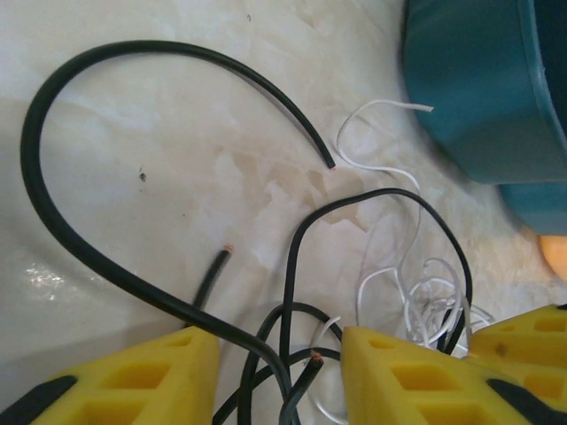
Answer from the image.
The surface at [558, 100] is how far from the camera?
(A) 17.8 in (B) 30.5 in (C) 10.4 in
C

How much farther than the surface at [131, 321] is the surface at [463, 278] from the camera?
(A) 21.4 in (B) 5.9 in (C) 11.3 in (D) 40.7 in
B

Would you say the surface at [66, 126] sits under 6 in away from the camera?
(A) No (B) Yes
B

Figure out the depth difference between the surface at [466, 243] and the closer surface at [360, 14]
(A) 1.5 in (B) 2.9 in (C) 5.5 in (D) 0.8 in
B

Estimate the distance between the camera and the surface at [389, 183].
(A) 11.8 in (B) 19.2 in (C) 7.2 in (D) 4.4 in
C

